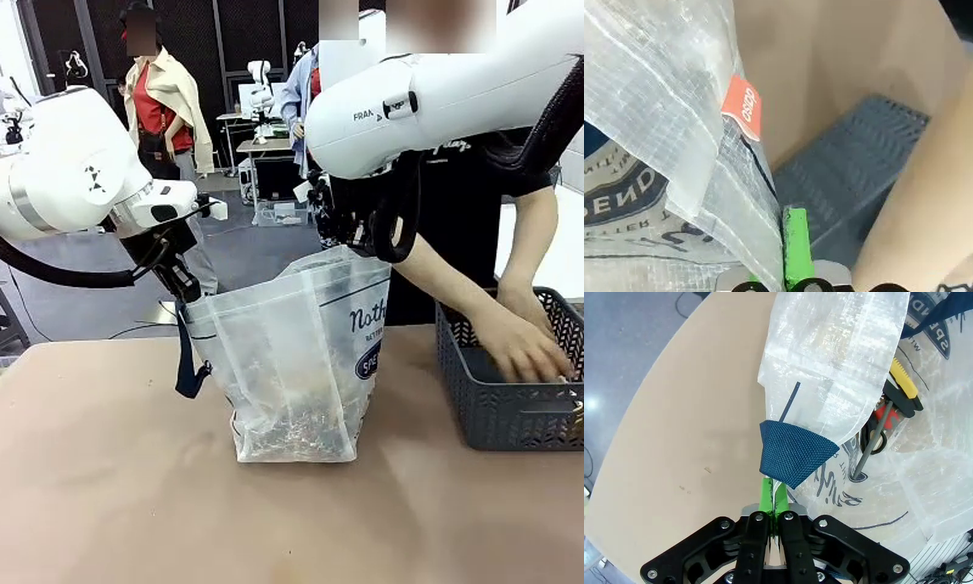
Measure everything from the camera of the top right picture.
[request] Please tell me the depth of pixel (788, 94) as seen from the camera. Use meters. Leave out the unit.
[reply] 0.390
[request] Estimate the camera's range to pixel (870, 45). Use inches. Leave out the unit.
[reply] 15.6
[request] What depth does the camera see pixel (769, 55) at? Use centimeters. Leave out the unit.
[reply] 37.1
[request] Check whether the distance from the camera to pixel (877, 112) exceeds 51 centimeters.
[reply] No.
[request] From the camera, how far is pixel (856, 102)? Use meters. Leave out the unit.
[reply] 0.415
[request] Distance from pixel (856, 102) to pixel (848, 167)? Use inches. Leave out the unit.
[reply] 4.0
